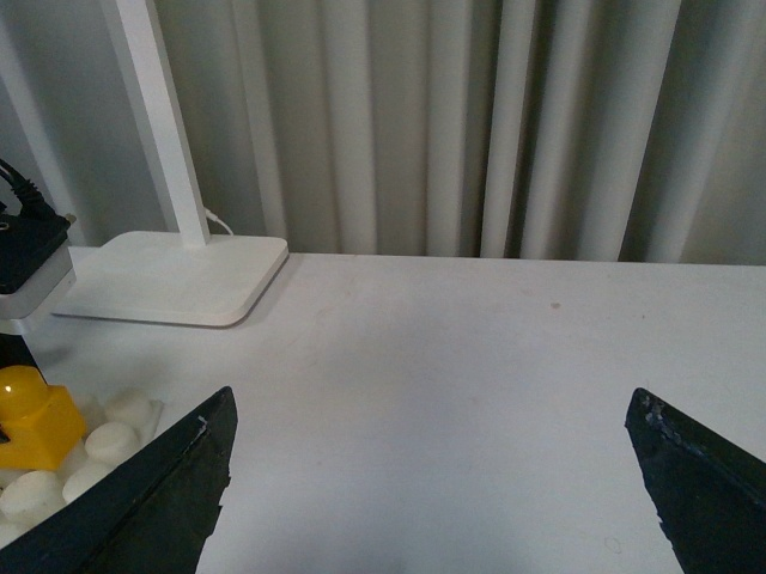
- The yellow block: how far above or below the gripper axis, as the wrist camera sees it?
- 4.7 inches down
- Check whether the yellow block lies right of the TCP. (Y/N)
- N
- Along the gripper's pointing direction, how far is the fingertip plane from the yellow block?
- 4.4 inches
